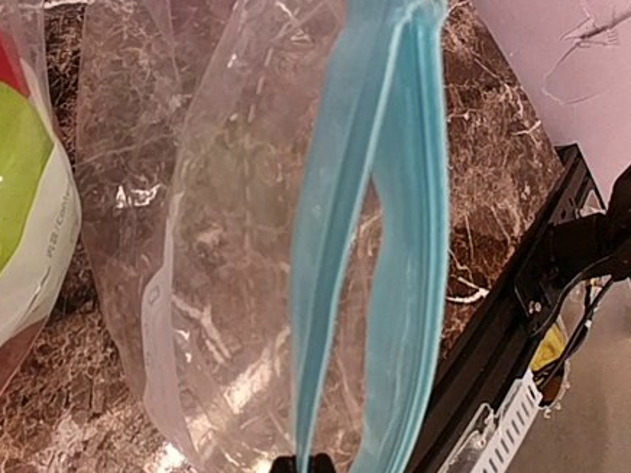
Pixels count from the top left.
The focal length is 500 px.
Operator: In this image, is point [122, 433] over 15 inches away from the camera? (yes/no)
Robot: No.
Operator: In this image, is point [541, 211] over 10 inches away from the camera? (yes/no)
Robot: Yes.
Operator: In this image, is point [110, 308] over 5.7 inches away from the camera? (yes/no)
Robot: Yes.
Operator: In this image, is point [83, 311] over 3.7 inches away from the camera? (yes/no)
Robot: Yes.
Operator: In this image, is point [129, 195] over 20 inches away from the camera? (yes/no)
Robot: No.
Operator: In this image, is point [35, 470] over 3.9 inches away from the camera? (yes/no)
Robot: Yes.
